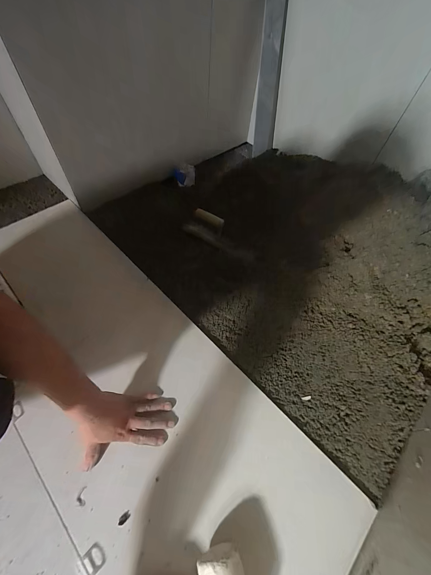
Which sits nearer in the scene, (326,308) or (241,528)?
(241,528)

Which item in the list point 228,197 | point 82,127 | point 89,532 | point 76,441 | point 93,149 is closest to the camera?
point 89,532

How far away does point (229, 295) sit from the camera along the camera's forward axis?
0.711 m

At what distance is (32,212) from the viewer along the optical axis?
0.843 metres

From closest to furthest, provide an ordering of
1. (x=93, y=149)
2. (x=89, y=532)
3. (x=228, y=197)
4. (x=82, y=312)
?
(x=89, y=532) → (x=93, y=149) → (x=82, y=312) → (x=228, y=197)

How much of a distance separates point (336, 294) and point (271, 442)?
43.4 cm

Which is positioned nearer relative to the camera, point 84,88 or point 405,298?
point 84,88

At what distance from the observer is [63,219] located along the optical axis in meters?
0.777

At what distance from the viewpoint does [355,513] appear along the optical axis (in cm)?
45.2

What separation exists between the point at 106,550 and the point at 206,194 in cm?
102.2

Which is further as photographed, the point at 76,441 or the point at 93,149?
the point at 93,149

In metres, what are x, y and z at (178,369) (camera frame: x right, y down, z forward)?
(-0.089, 0.198, 0.595)

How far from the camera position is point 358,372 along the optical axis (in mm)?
617

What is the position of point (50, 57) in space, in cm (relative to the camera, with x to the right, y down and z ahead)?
(-31.9, -44.5, 47.8)

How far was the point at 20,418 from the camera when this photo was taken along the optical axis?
0.508 metres

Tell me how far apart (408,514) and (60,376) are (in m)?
0.607

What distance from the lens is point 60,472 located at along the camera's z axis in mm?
469

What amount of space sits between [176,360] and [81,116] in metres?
0.618

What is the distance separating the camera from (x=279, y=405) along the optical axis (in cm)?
55.7

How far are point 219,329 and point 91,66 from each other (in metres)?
0.603

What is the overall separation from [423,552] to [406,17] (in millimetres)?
1182

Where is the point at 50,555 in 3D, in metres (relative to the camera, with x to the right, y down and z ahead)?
(-0.272, 0.444, 0.409)

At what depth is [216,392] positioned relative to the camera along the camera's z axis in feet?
1.899
